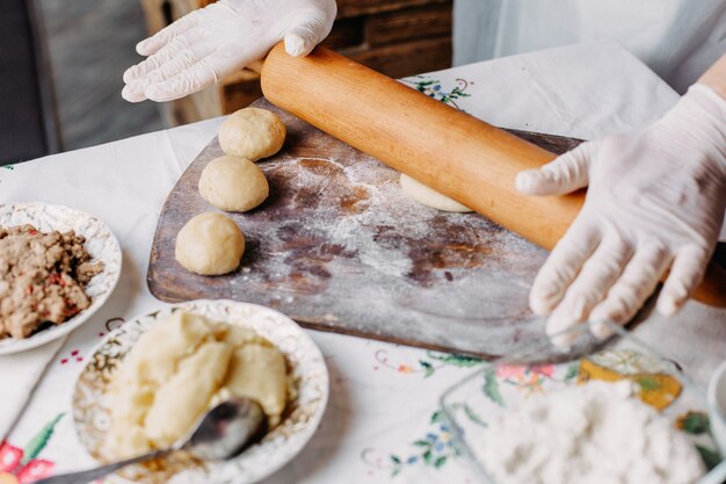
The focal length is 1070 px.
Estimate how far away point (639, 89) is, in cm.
101.1
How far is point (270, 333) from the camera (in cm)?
75.3
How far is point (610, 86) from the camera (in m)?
1.018
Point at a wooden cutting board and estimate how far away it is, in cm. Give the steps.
Position in the image: (363, 253)
Opposite edges: (161, 211), (527, 288)
Apparent size = sqrt((527 - 161)^2 + (288 - 211)^2) = 374 px
Physical size: about 29.0 cm
Distance from the camera = focal length * physical size / apparent size = 1070 * 29.0 / 374 = 83.0 cm
